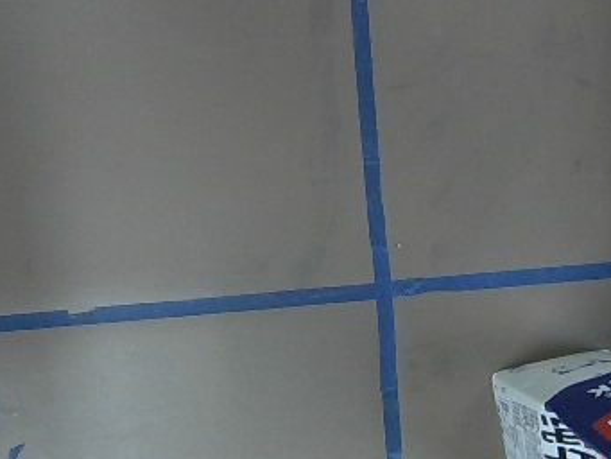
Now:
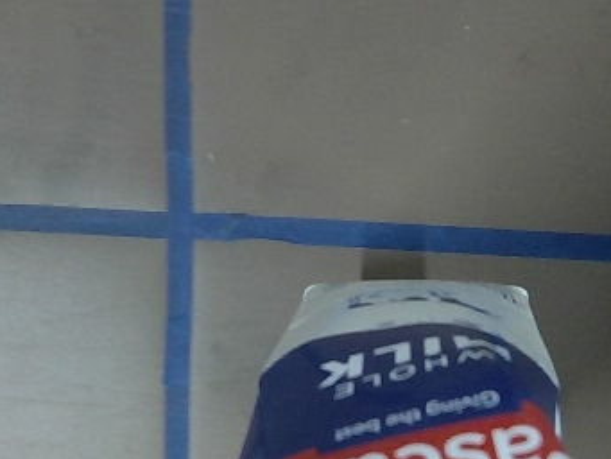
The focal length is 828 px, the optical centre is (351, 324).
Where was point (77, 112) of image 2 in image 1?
[314, 230]
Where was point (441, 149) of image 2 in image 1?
[536, 222]
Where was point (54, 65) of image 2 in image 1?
[298, 204]
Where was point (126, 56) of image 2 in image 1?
[341, 193]
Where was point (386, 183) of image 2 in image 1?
[506, 247]
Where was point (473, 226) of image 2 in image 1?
[561, 265]
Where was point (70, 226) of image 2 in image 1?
[315, 300]
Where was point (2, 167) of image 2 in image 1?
[270, 269]
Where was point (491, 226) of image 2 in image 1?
[572, 264]
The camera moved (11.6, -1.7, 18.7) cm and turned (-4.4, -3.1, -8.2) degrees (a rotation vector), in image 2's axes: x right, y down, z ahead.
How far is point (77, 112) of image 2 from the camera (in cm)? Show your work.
Match in image 1: (314, 230)
Lens distortion: small
With the camera's turn undone = (314, 230) rotated by (4.4, 3.1, 8.2) degrees = (377, 164)
Shift in x = 377 − 77 = 300 px
Pixels from centre = 377 − 351 = 26 px
Depth = (focal length × move right − pixels from centre × move ahead) / shift = (828 × 11.6 − 26 × 18.7) / 300 = (9604.8 − 486.2) / 300 = 9118.6 / 300 = 30.4 cm
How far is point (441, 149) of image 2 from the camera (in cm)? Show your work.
Match in image 1: (536, 222)
Lens distortion: small
With the camera's turn undone = (536, 222) rotated by (4.4, 3.1, 8.2) degrees = (604, 187)
Shift in x = 604 − 441 = 163 px
Pixels from centre = 604 − 351 = 253 px
Depth = (focal length × move right − pixels from centre × move ahead) / shift = (828 × 11.6 − 253 × 18.7) / 163 = (9604.8 − 4731.1) / 163 = 4873.7 / 163 = 29.9 cm
